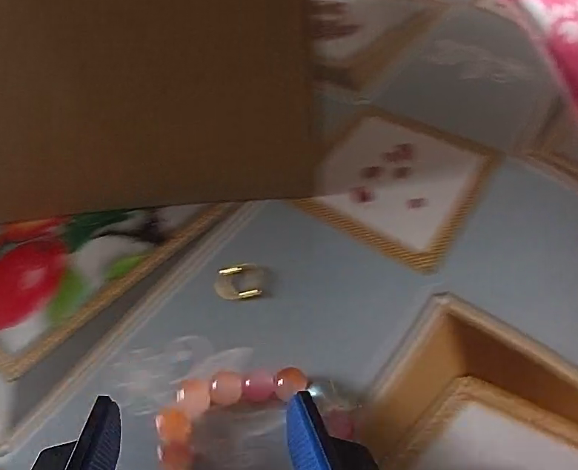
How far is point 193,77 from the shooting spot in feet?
0.413

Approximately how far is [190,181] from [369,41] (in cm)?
12.9

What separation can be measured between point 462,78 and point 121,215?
0.527 ft

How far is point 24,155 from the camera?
0.143 m

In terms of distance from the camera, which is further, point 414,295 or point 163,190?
point 163,190

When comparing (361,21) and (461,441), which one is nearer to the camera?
(461,441)

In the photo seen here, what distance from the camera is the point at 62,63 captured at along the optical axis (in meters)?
0.115

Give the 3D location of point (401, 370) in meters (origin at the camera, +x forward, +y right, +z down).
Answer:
(0.116, 0.031, 0.035)

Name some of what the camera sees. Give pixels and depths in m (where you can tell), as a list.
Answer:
- gold ring (240, 282)
- patterned tablecloth (380, 329): 0.124 m

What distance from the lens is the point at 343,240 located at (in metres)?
0.144

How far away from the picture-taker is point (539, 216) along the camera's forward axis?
14.1 cm

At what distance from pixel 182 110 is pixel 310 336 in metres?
0.078

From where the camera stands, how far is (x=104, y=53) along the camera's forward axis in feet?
0.378

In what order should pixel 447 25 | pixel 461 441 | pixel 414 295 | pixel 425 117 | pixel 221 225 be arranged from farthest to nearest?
pixel 447 25
pixel 425 117
pixel 221 225
pixel 414 295
pixel 461 441

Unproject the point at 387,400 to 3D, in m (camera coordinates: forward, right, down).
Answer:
(0.111, 0.027, 0.042)

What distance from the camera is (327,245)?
5.67 inches

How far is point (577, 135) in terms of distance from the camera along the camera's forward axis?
0.539ft

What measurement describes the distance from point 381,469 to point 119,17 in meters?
0.134
